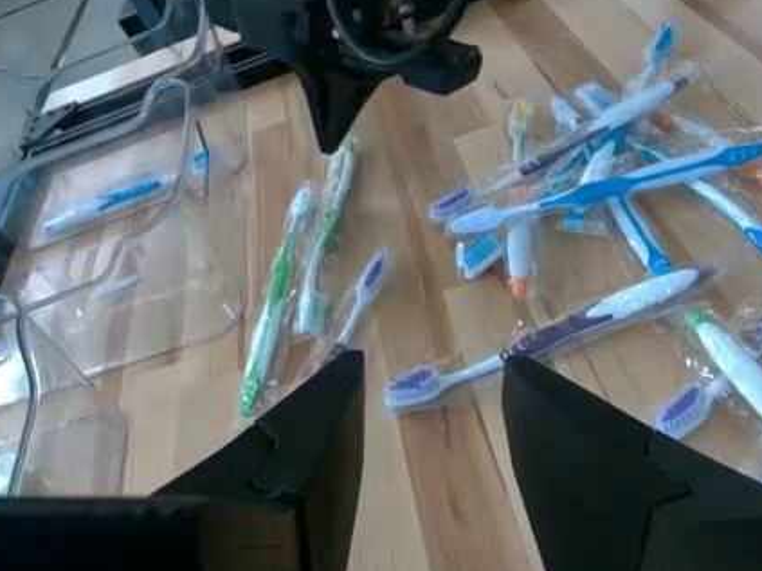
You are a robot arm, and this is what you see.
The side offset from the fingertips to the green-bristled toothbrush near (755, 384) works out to 5.8 in right.
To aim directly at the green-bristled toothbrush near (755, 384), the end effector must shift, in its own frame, down.
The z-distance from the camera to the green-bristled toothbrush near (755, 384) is 9.8 in.
